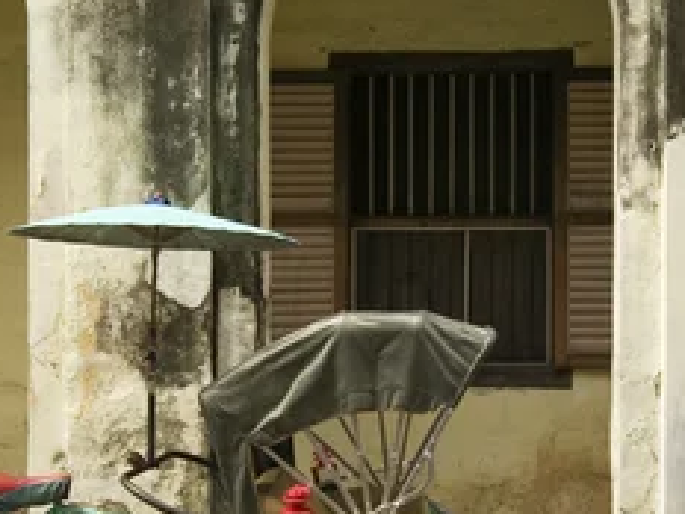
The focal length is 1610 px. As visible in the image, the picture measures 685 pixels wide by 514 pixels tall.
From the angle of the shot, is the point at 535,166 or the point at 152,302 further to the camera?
the point at 535,166

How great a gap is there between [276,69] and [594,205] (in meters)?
2.02

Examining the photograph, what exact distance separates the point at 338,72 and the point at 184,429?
2.93 meters

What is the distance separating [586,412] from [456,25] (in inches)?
93.4

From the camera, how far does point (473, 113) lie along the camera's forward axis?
31.1 feet

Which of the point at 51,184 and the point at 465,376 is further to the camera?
the point at 51,184

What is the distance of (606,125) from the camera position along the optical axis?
366 inches

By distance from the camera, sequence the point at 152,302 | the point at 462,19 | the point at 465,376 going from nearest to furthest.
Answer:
1. the point at 465,376
2. the point at 152,302
3. the point at 462,19

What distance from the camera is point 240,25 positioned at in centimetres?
745

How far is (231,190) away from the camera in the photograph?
7459 millimetres

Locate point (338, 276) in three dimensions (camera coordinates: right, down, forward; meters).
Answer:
(-0.02, 0.11, 9.45)

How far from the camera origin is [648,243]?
723 cm

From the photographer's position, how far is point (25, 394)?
374 inches

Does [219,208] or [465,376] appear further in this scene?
[219,208]

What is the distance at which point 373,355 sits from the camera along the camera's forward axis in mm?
5959

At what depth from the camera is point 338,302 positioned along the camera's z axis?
9.47 metres

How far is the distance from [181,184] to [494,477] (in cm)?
298

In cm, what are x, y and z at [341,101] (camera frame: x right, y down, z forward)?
(0, -90, 949)

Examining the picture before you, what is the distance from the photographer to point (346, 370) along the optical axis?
594 cm

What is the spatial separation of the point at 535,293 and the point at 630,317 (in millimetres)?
2249

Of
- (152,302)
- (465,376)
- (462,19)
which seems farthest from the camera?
(462,19)

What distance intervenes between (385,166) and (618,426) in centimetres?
286

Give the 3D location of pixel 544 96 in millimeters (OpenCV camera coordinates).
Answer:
(1185, -942, 9436)
